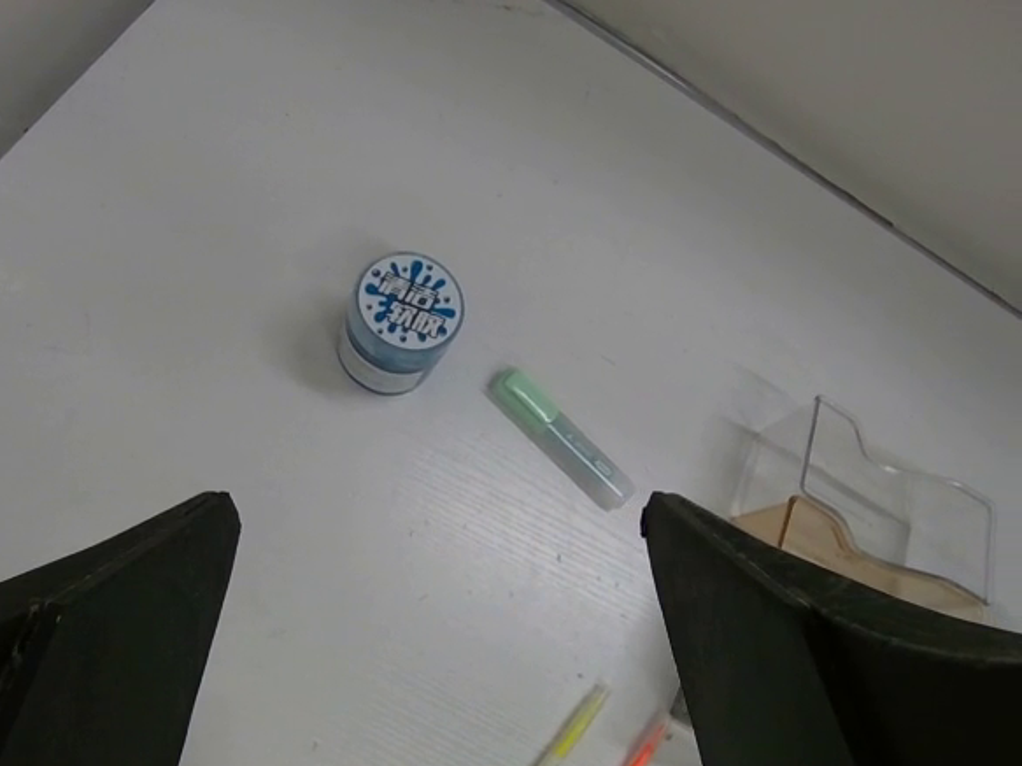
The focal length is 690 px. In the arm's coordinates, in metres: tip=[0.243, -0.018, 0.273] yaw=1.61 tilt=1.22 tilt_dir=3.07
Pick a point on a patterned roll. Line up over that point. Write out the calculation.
Patterned roll: at (402, 321)
Spot straight below the gripper: (321, 599)
Gap right in the image ~ 0.029 m
Gap up in the image ~ 0.144 m
Image right, in the arm's axes = (cos(yaw), sin(yaw)) = (cos(1.61), sin(1.61)) = (-0.039, 0.999)
Image up, in the arm's axes = (-sin(yaw), cos(yaw)) = (-0.999, -0.039)
Move = gap right * image right + gap up * image up = 0.029 * (-0.039, 0.999) + 0.144 * (-0.999, -0.039) = (-0.145, 0.023) m
New position = tip + move = (0.243, -0.018) + (-0.145, 0.023) = (0.098, 0.005) m
Length of the move = sqrt((-0.145)**2 + 0.023**2) = 0.147 m
Lined up before the move (within 0.02 m)? 0.147 >= 0.02, so no
